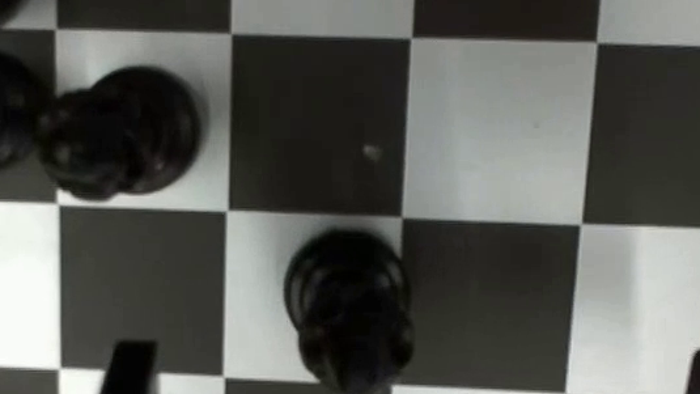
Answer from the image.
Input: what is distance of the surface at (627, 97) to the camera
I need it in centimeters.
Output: 21.9 centimeters
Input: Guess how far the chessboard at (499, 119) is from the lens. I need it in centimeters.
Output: 21.9 centimeters
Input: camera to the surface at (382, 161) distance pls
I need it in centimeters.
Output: 22.0 centimeters
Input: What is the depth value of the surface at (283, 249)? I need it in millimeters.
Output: 221 millimeters
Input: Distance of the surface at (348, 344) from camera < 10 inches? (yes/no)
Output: yes
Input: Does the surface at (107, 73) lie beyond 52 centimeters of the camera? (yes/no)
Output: no
